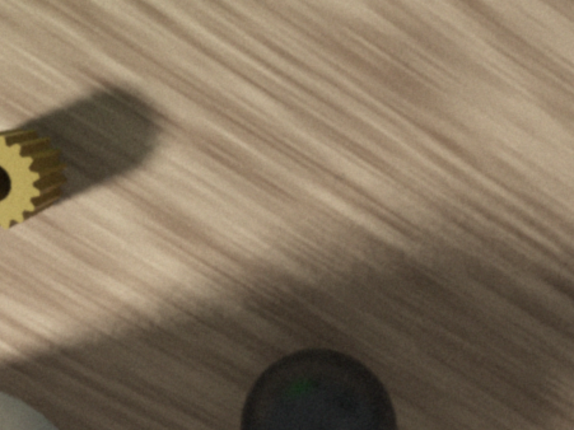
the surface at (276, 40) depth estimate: 19 centimetres
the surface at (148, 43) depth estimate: 19 centimetres
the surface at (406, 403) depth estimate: 21 centimetres
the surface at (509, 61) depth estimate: 19 centimetres
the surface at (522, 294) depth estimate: 20 centimetres
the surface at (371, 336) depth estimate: 20 centimetres
